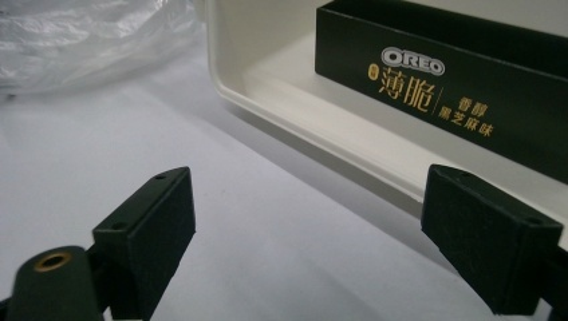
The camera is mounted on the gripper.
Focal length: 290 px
Operator: How far back is the cream rectangular tray at (281, 94) relative to the spot at (172, 293), as seen by the camera?
Robot: The cream rectangular tray at (281, 94) sits 10.3 cm further back.
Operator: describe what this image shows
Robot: A wrist camera view of a gripper's two black fingers open over a white surface, facing a white tray with an Oreo box in it and clear plastic at the upper left.
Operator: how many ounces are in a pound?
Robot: There are 16 ounces in a pound.
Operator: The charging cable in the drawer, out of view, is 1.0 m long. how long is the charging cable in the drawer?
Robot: The charging cable is 1.0 m long.
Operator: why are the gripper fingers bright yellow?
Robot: They aren't, they're black.
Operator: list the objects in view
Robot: A dark box, a white plastic bin or tray, some clear plastic wrapping and two black gripper fingers on a white surface.
